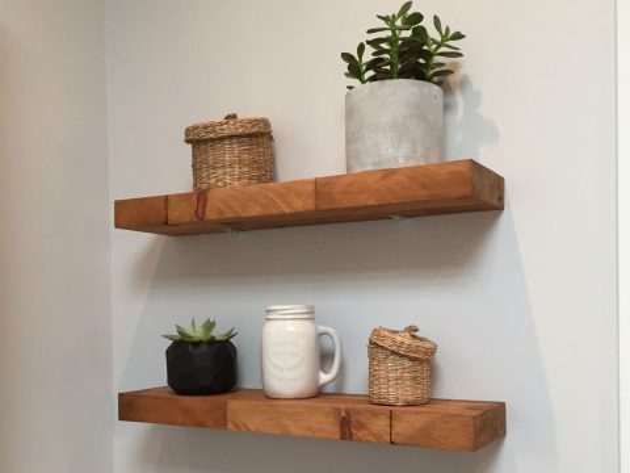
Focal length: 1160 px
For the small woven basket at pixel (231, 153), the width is 0.12 m.
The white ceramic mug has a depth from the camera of 1.65 m.
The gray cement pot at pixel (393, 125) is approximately 0.14 m in width.
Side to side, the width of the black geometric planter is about 0.10 m.
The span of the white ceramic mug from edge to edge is 0.11 m.
